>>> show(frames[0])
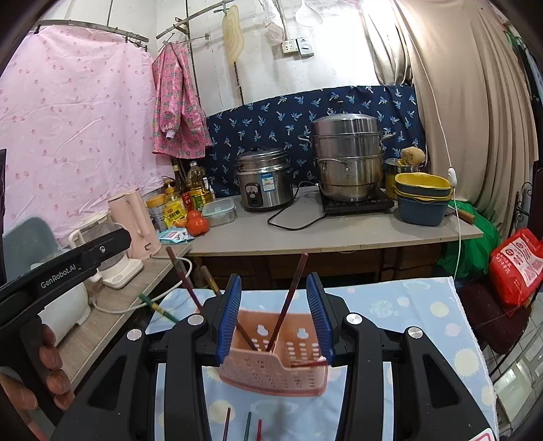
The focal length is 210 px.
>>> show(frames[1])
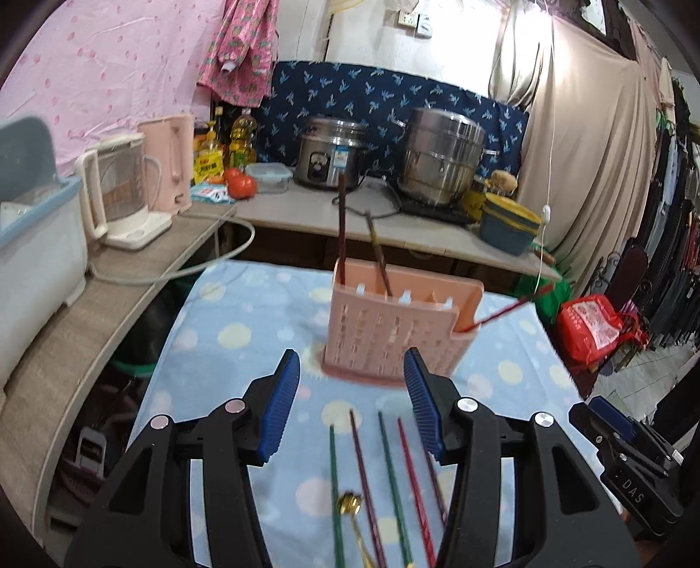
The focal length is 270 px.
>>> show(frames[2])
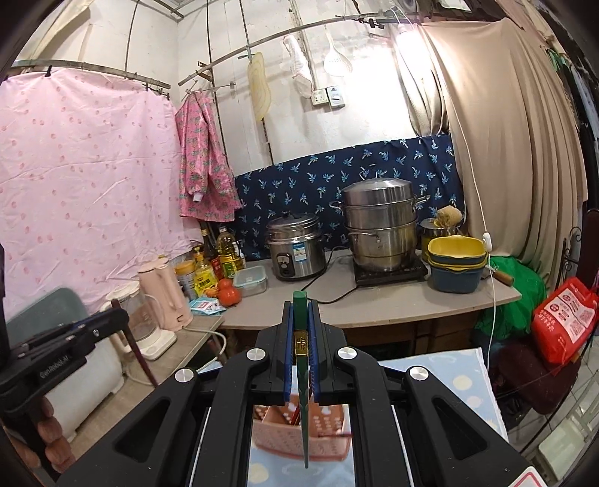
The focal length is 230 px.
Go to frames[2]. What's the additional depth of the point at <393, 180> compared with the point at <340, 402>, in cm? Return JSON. {"estimate_cm": 68.2}
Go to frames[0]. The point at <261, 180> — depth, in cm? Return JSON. {"estimate_cm": 86.3}
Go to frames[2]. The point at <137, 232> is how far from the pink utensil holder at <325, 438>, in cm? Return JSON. {"estimate_cm": 101.4}
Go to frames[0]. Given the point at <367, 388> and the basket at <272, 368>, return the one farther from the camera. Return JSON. {"estimate": "basket at <272, 368>"}
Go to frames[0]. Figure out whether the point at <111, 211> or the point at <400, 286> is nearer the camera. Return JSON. {"estimate": "point at <400, 286>"}
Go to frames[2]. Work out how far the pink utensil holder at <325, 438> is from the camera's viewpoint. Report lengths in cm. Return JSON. {"estimate_cm": 26.0}
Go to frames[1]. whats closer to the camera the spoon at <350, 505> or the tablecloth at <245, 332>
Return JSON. {"estimate": "spoon"}
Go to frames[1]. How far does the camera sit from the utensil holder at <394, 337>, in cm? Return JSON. {"estimate_cm": 29.8}
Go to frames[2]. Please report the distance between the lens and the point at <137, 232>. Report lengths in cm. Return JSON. {"estimate_cm": 83.3}
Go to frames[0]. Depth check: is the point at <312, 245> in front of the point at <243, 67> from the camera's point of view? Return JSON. {"estimate": true}
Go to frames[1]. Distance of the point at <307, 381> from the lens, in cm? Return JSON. {"estimate_cm": 33.6}
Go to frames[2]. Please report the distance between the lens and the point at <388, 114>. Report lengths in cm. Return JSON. {"estimate_cm": 102.9}
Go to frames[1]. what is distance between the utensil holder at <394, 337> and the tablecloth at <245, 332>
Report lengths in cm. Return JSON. {"estimate_cm": 22.8}
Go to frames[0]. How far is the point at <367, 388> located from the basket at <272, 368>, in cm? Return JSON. {"estimate_cm": 21.8}
